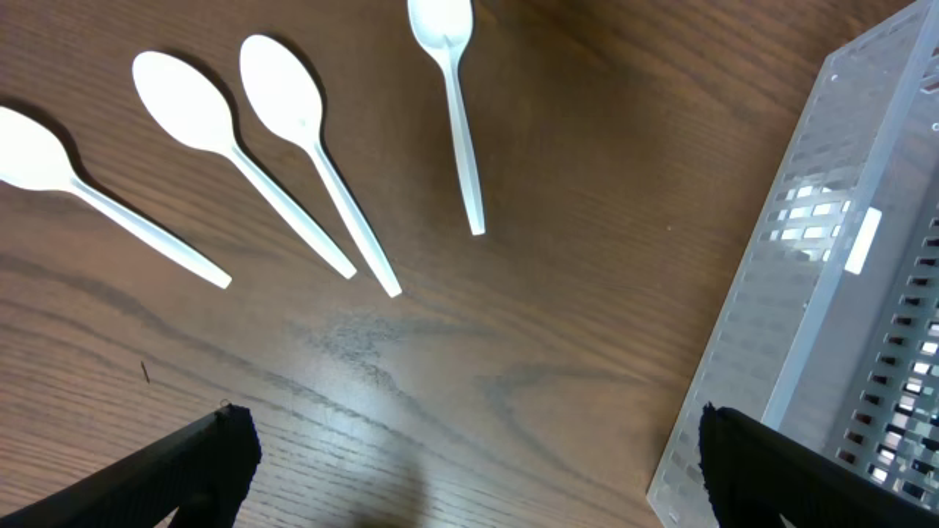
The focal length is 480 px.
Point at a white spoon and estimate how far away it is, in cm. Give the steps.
Position in the image: (282, 88)
Edges: (249, 37), (401, 290)
Size in the image = sqrt((401 - 249)**2 + (290 - 37)**2) = 295 px
Actual size ~ 17.0 cm
Distance = focal length * actual size / size in the image = 480 * 17.0 / 295 = 27.7 cm
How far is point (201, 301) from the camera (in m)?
0.284
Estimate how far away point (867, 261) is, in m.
0.315
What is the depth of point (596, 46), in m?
0.298
